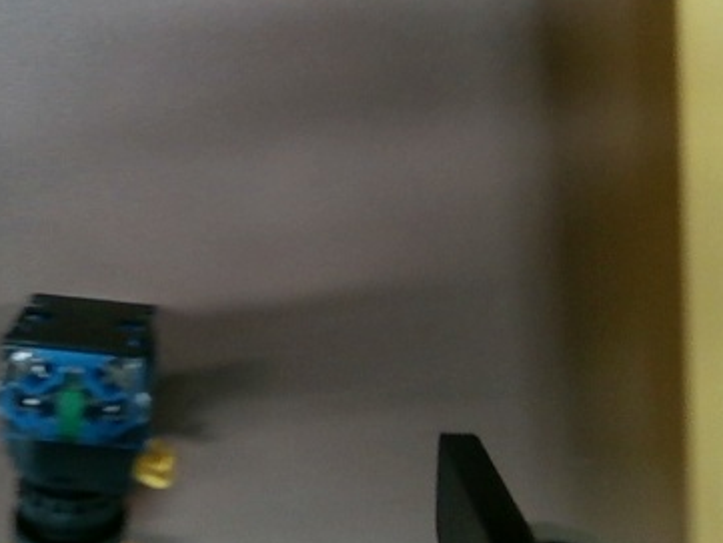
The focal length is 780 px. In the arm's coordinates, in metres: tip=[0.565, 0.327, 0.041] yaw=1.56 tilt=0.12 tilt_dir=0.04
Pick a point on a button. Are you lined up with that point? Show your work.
Button: at (75, 461)
Where the gripper would land: (226, 355)
Error right in the picture ≈ -0.035 m
Error up in the picture ≈ -0.012 m
Picture right, in the arm's axes = (cos(yaw), sin(yaw)) = (cos(1.56), sin(1.56)) = (0.011, 1.000)
Picture up, in the arm's axes = (-sin(yaw), cos(yaw)) = (-1.000, 0.011)
Move = error right × picture right + error up × picture up = -0.035 × (0.011, 1.000) + (-0.012) × (-1.000, 0.011) = (0.012, -0.035) m
New position = tip + move = (0.565, 0.327) + (0.012, -0.035) = (0.577, 0.292) m
Length of the move = √(0.012² + (-0.035)²) = 0.037 m
Lined up (within 0.02 m)? 0.037 ≥ 0.02, so no
